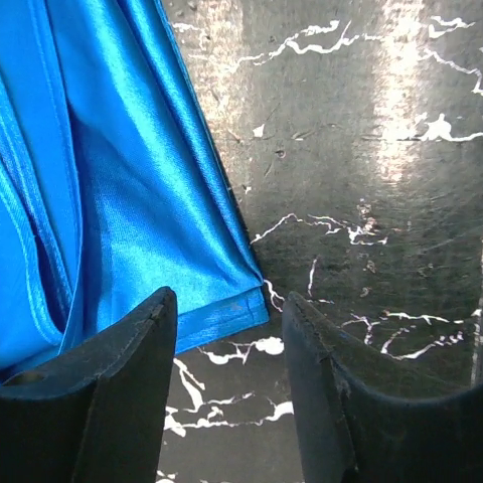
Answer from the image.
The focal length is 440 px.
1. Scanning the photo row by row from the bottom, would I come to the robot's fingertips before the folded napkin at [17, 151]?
Yes.
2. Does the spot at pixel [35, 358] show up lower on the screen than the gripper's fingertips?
Yes.
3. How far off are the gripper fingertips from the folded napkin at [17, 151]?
About 0.123 m.
